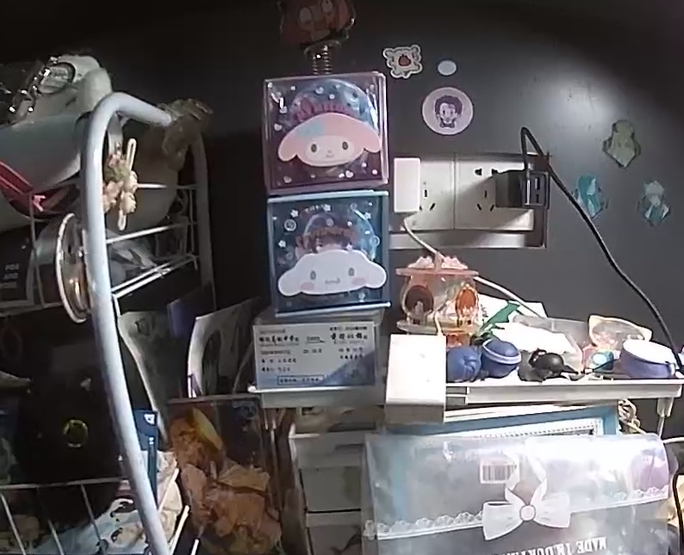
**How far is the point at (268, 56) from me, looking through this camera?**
Somewhere near 50.9 cm.

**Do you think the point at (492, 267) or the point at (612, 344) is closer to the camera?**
The point at (612, 344) is in front.

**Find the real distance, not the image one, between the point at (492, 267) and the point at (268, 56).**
Roughly 32.4 cm.

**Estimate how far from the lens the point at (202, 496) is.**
Looks like 39.5 cm.

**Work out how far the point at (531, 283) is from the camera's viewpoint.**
53.5 cm, roughly.

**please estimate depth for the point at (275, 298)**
That's 39.2 cm.

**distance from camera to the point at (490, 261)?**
I'd say 53.6 cm.

